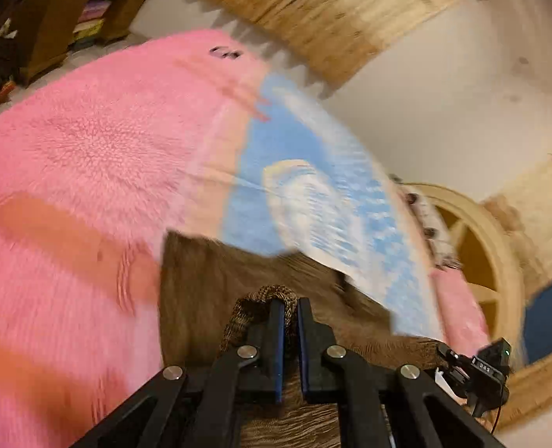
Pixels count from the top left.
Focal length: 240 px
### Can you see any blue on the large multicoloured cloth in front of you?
Yes, part of the cloth is light blue.

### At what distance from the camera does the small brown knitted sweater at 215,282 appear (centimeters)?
20.8 cm

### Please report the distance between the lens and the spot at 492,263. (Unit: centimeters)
104.2 cm

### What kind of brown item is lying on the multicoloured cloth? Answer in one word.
Clothing

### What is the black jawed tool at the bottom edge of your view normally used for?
Gripping and picking up objects

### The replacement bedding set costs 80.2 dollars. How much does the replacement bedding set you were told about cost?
80.2 dollars

